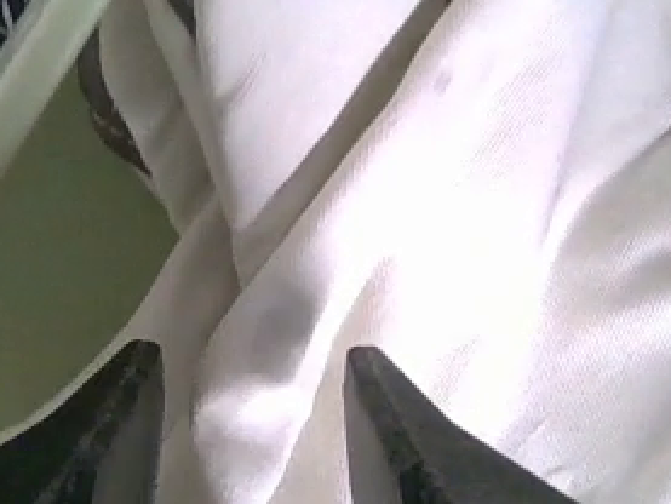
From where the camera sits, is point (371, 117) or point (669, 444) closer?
point (371, 117)

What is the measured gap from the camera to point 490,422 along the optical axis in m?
0.20

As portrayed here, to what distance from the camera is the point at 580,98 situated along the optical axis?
170mm

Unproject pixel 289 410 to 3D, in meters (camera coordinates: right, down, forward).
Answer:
(-0.008, 0.025, 0.153)

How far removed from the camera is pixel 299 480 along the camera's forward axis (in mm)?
169

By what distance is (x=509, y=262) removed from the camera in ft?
0.59

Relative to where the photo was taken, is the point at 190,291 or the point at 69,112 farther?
the point at 69,112

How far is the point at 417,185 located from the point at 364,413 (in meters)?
0.04

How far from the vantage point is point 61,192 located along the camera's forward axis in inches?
7.35

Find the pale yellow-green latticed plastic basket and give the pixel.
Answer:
(44, 56)

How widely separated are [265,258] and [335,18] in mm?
38

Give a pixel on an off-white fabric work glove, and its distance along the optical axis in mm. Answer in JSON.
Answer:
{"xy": [517, 141], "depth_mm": 165}

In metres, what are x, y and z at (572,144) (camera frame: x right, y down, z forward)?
(0.043, -0.020, 0.178)

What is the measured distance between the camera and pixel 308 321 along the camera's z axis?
0.486 feet

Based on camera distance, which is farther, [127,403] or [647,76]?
[647,76]

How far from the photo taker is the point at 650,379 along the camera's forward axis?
192 mm

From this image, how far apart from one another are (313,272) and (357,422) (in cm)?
2.4

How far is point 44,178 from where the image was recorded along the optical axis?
185 mm

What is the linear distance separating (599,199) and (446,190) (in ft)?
0.14
